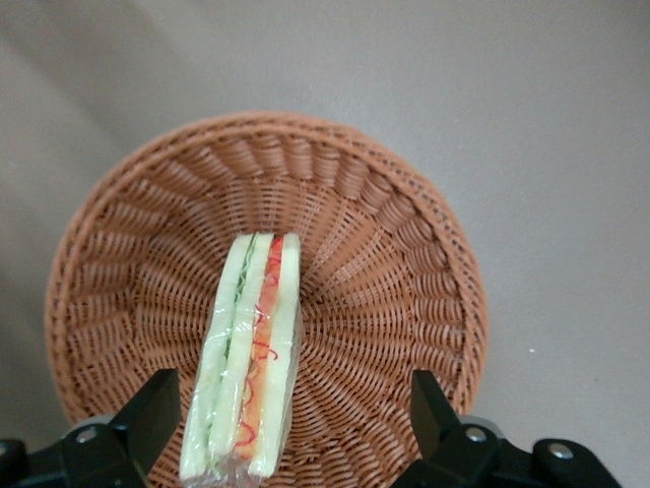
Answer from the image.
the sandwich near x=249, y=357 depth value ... 0.219 metres
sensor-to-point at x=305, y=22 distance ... 0.285 metres
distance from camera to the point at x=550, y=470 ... 0.089 metres
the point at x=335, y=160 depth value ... 0.263 metres
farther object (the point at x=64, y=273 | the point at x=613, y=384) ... the point at x=613, y=384
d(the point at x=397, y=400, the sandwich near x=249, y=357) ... 0.144 metres
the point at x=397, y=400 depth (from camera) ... 0.307 metres
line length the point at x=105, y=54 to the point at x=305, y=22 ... 0.148 metres
